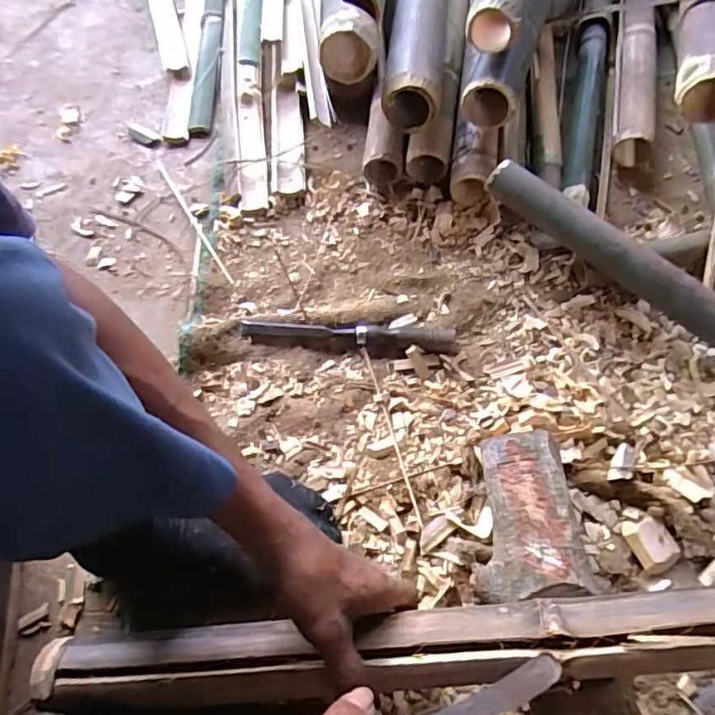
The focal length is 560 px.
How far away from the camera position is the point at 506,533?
0.489 metres

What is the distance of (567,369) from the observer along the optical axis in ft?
1.984

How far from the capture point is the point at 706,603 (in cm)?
41.4

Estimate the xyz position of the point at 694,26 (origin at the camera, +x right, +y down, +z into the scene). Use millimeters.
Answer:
(390, -384, 633)

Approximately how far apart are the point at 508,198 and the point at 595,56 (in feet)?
1.034

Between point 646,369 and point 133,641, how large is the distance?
0.560 m

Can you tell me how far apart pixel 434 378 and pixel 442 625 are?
0.826ft

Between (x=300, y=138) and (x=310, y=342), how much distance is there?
11.82 inches

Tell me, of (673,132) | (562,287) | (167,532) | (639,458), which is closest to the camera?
(167,532)

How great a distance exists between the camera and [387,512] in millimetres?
549

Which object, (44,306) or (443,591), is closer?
(44,306)

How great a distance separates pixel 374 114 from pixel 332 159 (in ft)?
0.279

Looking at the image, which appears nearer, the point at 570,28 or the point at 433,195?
the point at 433,195

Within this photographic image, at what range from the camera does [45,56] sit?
2.852 feet

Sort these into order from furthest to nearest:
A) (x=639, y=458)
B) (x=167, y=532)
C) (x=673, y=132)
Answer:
(x=673, y=132) → (x=639, y=458) → (x=167, y=532)

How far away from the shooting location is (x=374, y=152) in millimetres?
689

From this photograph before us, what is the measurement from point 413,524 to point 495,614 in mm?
122

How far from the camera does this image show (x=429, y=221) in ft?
2.281

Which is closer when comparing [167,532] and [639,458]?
[167,532]

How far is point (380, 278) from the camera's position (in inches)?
26.44

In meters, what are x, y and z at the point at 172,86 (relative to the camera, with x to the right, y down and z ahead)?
(-0.281, -0.411, 0.818)

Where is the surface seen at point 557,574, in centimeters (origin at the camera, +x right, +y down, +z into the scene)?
(16.2, 17.5, 46.4)

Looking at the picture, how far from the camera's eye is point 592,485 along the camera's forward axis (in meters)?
0.549
